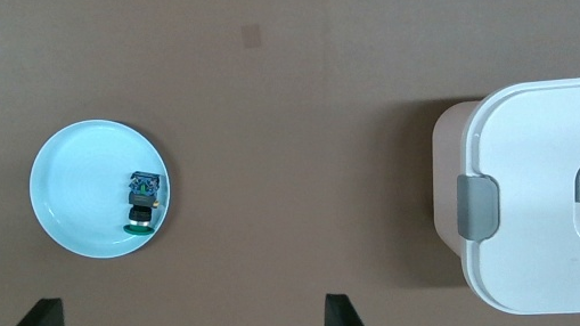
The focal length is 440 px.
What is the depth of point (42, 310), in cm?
13.7
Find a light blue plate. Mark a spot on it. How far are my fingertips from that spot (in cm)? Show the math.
Where the fingertips would meet: pixel (197, 304), depth ≈ 16.4 cm
Light blue plate: pixel (86, 165), depth ≈ 58.8 cm
Ahead = object depth − fingertip depth = 58.8 − 16.4 = 42.4 cm
Right of the fingertips ≈ -17.5 cm
Down from the fingertips ≈ -2.4 cm
Straight-line distance = √(ahead² + right² + down²) = √(42.4² + (-17.5)² + (-2.4)²) = 45.9 cm
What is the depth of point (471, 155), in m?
0.430
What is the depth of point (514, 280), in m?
0.438
